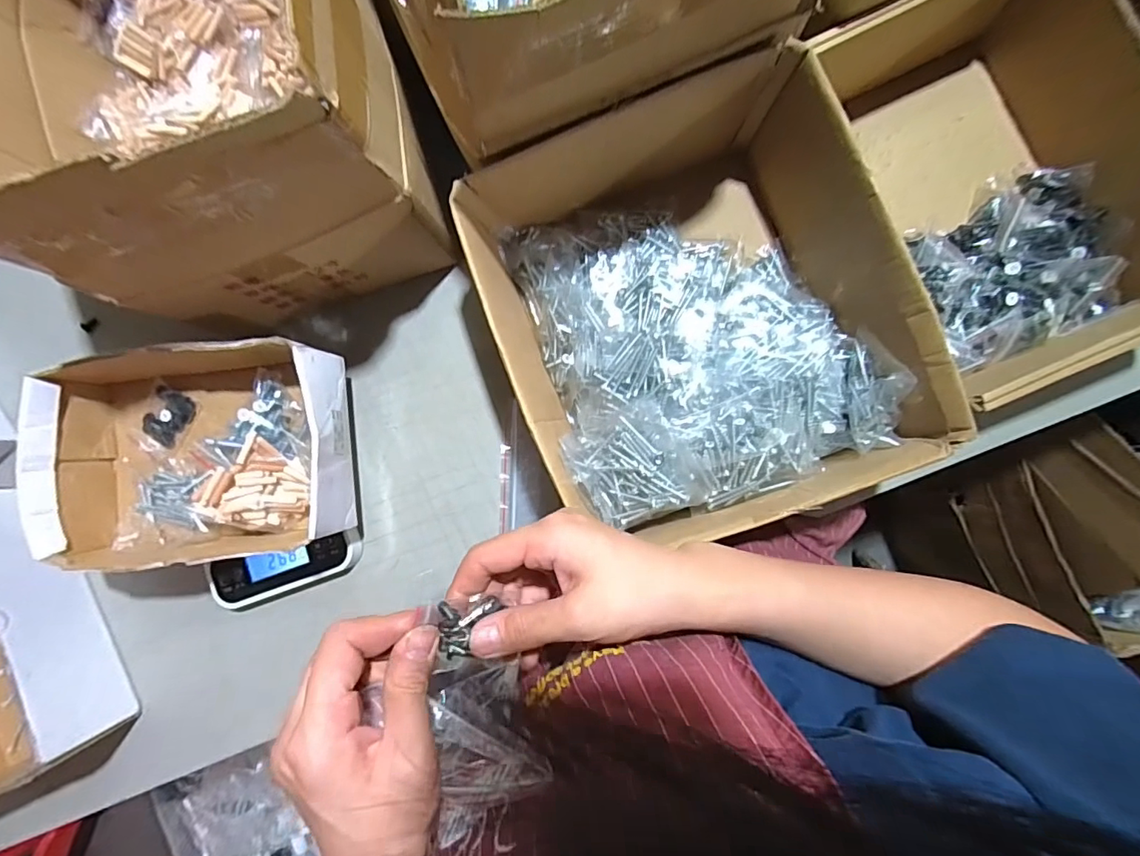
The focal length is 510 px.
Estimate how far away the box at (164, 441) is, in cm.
43.9
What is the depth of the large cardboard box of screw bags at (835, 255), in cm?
40.8
